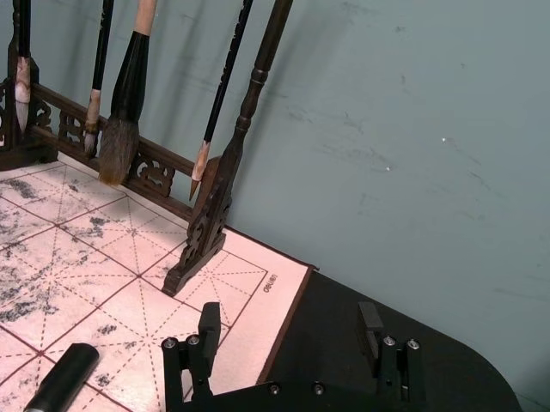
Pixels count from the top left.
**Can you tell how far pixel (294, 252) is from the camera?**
44.3 cm, roughly.

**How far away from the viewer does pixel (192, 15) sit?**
Close to 38.0 cm.

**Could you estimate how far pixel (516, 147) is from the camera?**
Looks like 33.6 cm.

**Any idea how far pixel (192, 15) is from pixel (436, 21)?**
Straight line: 25.7 cm.

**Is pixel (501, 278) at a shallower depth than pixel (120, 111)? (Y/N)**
N

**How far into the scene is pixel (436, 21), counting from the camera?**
It's 32.0 cm away.

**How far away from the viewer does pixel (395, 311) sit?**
It's 40.8 cm away.

